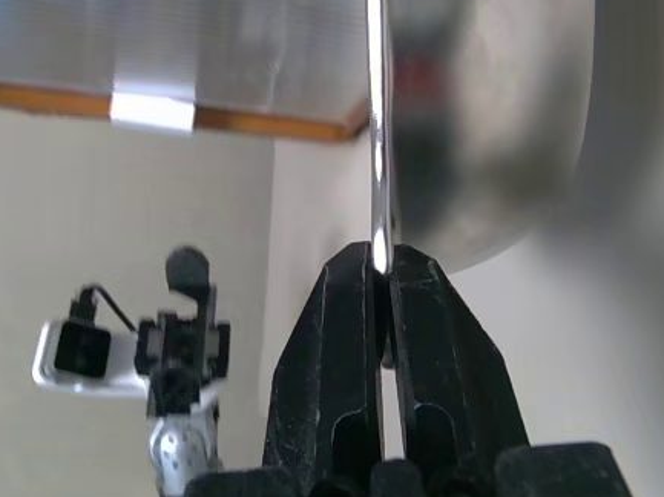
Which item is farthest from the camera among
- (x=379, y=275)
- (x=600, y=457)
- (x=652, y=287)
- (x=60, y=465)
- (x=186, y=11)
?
(x=60, y=465)

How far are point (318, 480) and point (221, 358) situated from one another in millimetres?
390

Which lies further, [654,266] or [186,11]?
[186,11]

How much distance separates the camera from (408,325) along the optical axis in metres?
0.083

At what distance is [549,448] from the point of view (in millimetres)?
63

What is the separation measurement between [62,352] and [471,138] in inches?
14.80

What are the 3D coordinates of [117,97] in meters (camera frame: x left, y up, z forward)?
(0.152, 0.107, 0.417)

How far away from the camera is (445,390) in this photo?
0.237ft

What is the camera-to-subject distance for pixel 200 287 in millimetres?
424

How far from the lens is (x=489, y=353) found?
0.265 ft

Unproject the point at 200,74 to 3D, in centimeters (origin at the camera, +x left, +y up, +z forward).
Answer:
(8.5, 11.2, 38.1)

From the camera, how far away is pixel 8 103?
1.354ft

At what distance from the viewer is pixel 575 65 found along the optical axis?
12.5 cm

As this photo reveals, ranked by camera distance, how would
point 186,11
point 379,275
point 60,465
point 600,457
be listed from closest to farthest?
1. point 600,457
2. point 379,275
3. point 186,11
4. point 60,465

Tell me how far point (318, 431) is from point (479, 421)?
0.060 ft

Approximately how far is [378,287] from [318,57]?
27.8 cm

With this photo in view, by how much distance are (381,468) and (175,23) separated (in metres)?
0.308

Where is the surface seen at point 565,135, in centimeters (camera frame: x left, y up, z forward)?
(-5.0, 2.4, 13.0)

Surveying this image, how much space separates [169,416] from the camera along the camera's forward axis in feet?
1.398

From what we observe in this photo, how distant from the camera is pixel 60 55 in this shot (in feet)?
1.204

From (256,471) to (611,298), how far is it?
5.98 inches

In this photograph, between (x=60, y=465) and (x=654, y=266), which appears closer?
(x=654, y=266)

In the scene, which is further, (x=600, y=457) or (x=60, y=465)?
(x=60, y=465)
